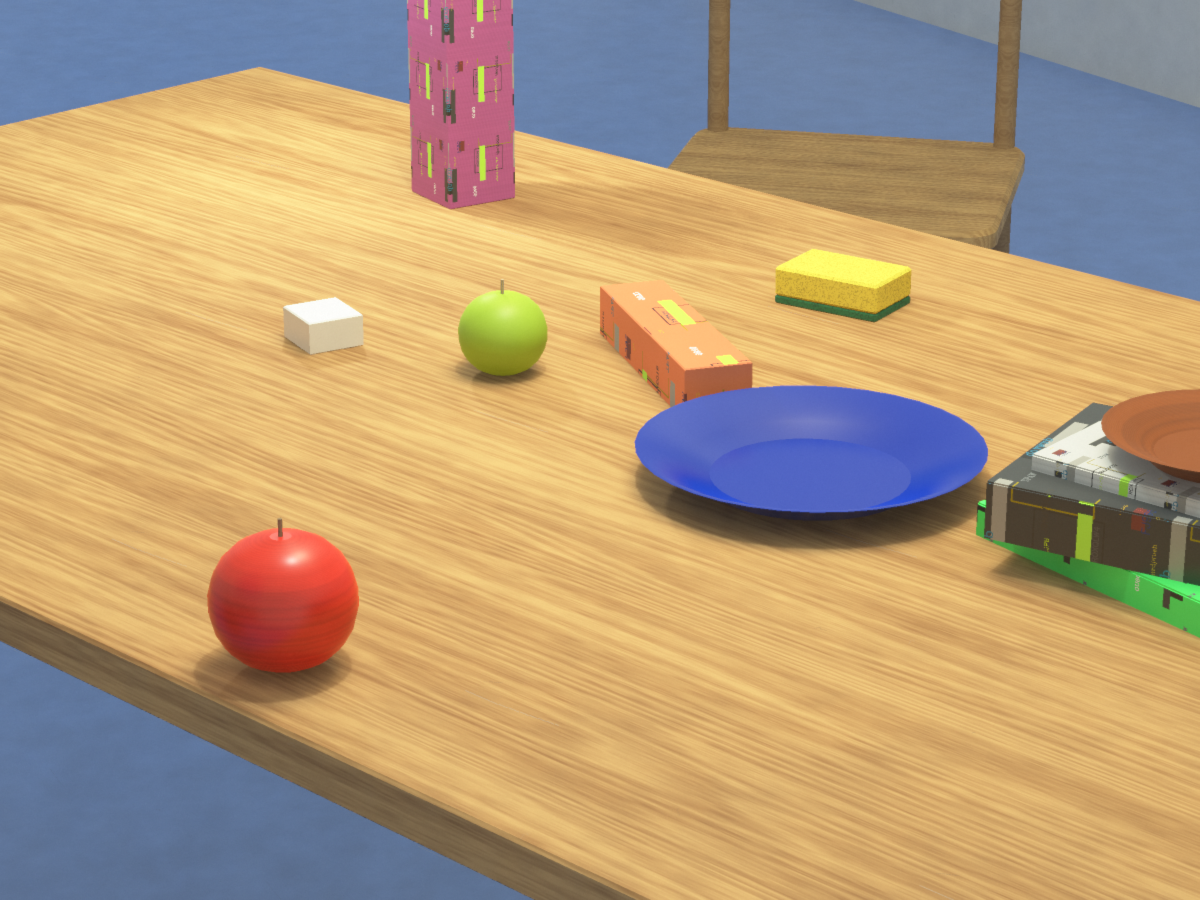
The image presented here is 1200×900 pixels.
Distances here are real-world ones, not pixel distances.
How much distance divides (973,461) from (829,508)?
9.9 cm

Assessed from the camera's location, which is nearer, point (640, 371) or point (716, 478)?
point (716, 478)

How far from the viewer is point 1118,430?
1.694 m

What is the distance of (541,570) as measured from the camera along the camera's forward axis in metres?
1.708

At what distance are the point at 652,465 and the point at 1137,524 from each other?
1.037 ft

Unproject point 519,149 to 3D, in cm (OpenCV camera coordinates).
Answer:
(-7.1, -26.4, 257.4)

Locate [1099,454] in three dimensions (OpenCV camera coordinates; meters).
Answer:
(0.290, 0.003, 1.699)

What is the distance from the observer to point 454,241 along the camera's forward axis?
2317 millimetres

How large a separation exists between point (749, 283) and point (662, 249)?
0.355 feet

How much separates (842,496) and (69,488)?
0.482 meters

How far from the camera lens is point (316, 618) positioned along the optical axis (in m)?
1.544

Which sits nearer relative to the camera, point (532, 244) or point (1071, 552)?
point (1071, 552)

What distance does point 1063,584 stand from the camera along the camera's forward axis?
1688 mm

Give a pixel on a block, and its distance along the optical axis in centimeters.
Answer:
[323, 326], 206.0 centimeters

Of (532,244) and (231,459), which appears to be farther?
(532,244)

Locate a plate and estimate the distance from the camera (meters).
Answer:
(811,450), 1.877 meters

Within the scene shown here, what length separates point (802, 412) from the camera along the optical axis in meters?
1.916

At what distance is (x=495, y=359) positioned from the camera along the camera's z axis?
1.996 m

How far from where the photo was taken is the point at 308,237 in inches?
91.64
